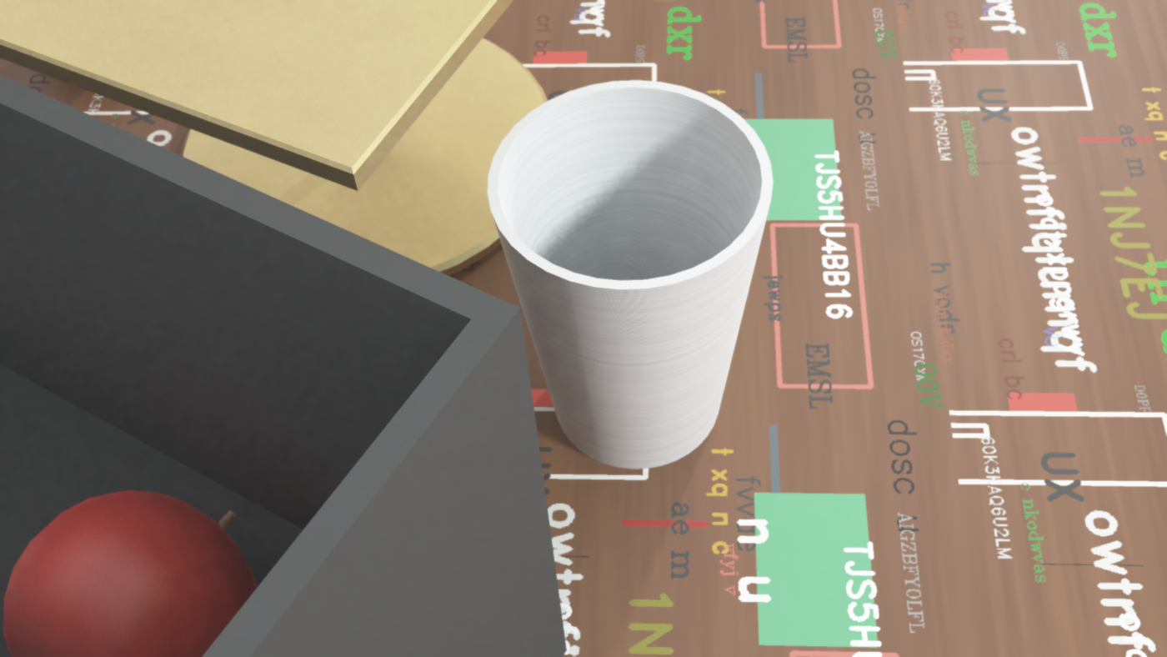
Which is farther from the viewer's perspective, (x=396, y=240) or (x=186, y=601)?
(x=396, y=240)

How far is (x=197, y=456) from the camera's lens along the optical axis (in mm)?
473

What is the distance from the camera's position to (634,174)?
45.7cm

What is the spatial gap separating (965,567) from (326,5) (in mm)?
258

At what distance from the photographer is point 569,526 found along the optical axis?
469 millimetres

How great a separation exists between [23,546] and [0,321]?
0.075 meters

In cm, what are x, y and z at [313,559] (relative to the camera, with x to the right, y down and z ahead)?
(-5.1, 4.4, 27.3)

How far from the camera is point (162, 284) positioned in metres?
0.383

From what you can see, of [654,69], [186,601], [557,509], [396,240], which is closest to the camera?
[186,601]

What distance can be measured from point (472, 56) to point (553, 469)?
0.657ft

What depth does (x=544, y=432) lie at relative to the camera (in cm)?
49.1

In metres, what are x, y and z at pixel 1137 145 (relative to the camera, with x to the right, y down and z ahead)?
(0.215, -0.071, 0.559)

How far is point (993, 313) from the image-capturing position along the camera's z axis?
513 mm

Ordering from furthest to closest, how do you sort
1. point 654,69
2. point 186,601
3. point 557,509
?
point 654,69 > point 557,509 > point 186,601

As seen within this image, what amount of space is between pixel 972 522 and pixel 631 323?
0.142 meters

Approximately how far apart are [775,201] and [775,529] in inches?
5.62

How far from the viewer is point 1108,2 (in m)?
0.609

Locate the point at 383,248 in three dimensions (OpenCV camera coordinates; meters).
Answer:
(-0.045, -0.018, 0.320)

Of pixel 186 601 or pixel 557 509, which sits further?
pixel 557 509

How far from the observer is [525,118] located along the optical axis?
427 mm

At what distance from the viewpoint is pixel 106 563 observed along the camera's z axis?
0.385 metres

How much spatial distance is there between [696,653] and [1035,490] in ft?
0.410

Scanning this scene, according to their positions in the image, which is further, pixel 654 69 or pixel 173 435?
pixel 654 69
